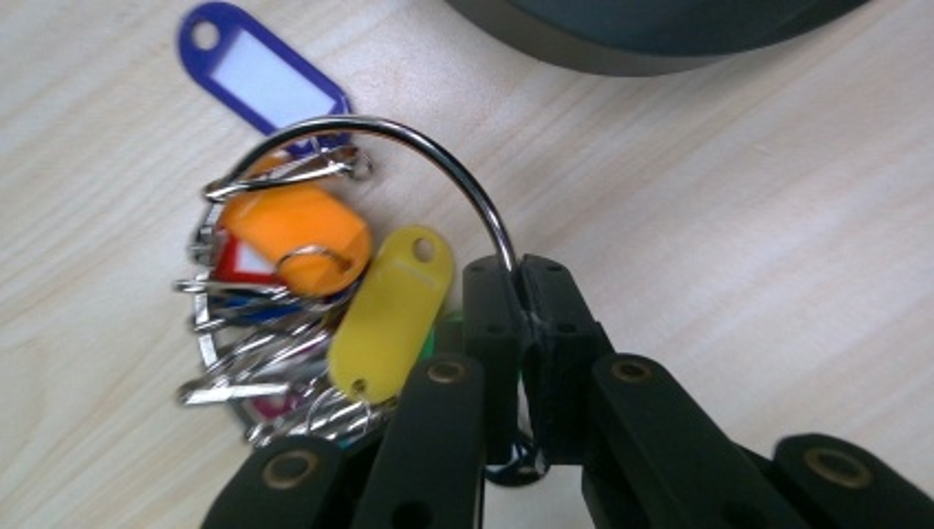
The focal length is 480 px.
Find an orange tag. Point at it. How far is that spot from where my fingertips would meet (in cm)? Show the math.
Where the fingertips would meet: at (507, 296), depth ≈ 11.4 cm
Orange tag: at (291, 225), depth ≈ 11.1 cm
Ahead = object depth - fingertip depth = 11.1 - 11.4 = -0.3 cm
Right of the fingertips ≈ -5.0 cm
Down from the fingertips ≈ -1.6 cm
Straight-line distance = √(ahead² + right² + down²) = √((-0.3)² + (-5.0)² + (-1.6)²) = 5.3 cm
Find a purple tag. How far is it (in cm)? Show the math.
Position in the image: (258, 71)
Edge pixels: (231, 108), (283, 43)
Apparent size = √((283 - 231)² + (108 - 43)²) = 83 px
Actual size ≈ 2.1 cm
Depth = focal length · actual size / apparent size = 480 · 2.1 / 83 = 12.1 cm
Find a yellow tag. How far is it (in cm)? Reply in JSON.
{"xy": [397, 307], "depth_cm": 11.9}
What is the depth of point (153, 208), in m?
0.12
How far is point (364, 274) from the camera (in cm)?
12.0
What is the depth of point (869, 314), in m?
0.15
